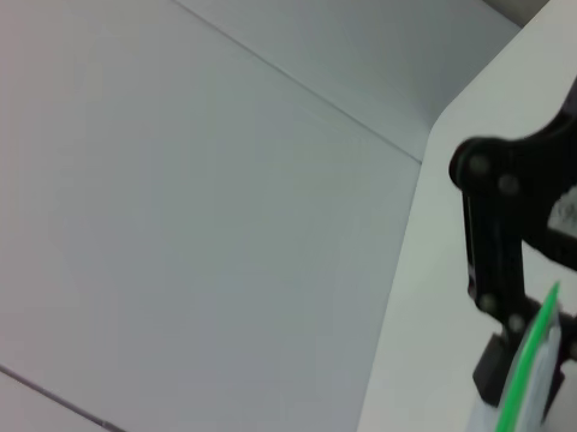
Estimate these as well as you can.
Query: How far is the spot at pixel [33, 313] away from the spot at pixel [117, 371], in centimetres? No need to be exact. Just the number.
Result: 6
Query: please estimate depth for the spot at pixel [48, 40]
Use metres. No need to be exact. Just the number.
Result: 0.53
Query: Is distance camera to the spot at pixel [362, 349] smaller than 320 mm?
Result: No
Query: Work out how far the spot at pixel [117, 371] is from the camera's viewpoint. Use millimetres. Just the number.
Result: 436
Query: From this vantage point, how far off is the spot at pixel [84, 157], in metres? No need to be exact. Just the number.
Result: 0.49
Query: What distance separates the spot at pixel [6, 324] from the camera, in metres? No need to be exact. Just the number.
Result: 0.42
